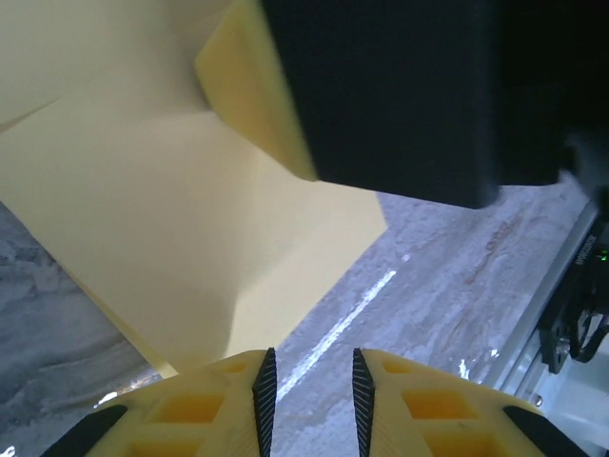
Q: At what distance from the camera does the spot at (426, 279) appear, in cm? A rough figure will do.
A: roughly 18 centimeters
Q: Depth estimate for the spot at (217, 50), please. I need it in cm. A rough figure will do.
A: roughly 7 centimeters
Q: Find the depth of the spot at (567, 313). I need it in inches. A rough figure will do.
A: roughly 13 inches
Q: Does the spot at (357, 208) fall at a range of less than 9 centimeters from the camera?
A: no
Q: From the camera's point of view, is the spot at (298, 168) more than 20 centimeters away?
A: no
